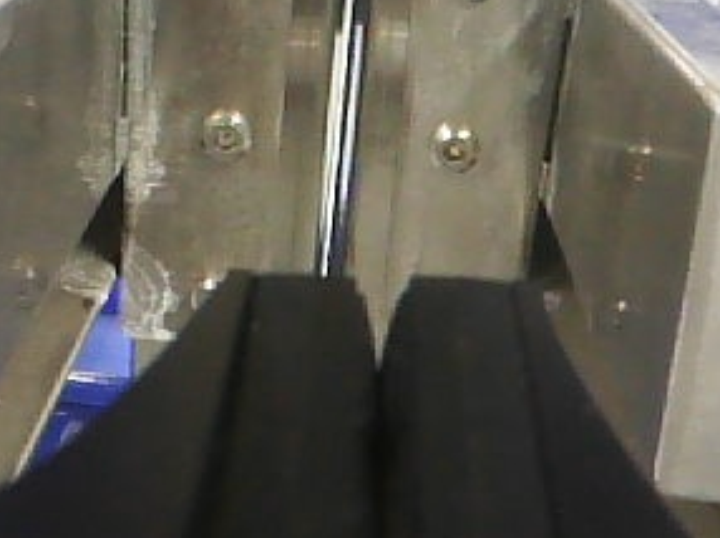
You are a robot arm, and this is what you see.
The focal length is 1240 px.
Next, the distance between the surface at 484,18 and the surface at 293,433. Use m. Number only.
0.220
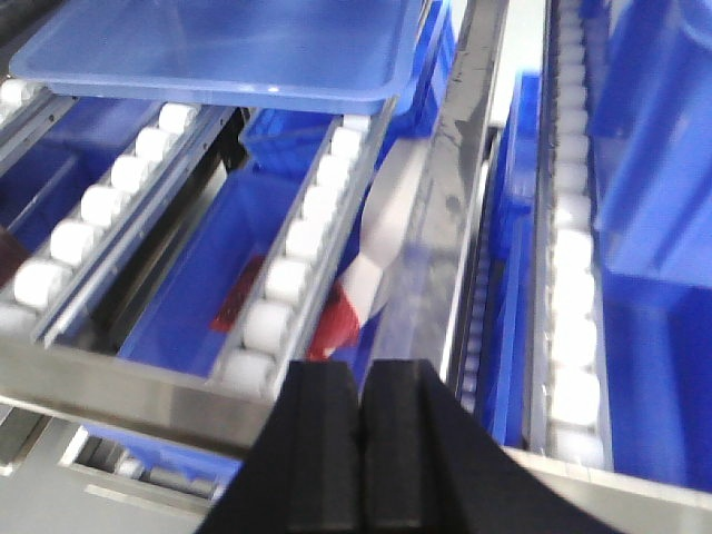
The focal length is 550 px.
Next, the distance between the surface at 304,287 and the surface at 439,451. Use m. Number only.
0.261
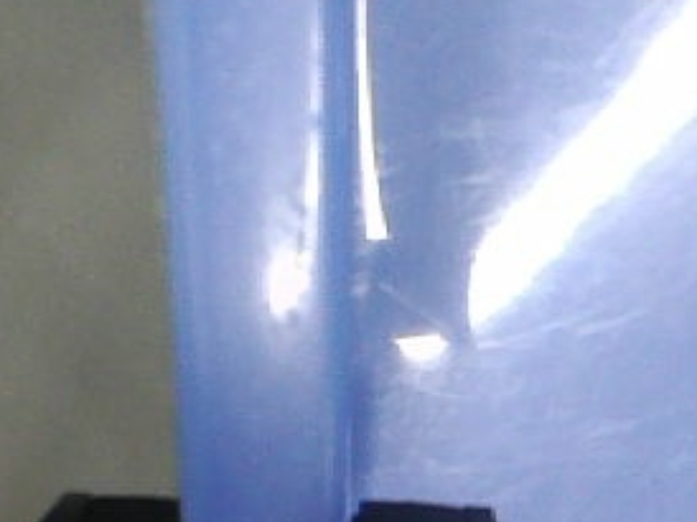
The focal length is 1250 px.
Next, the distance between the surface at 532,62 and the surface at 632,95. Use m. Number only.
0.013
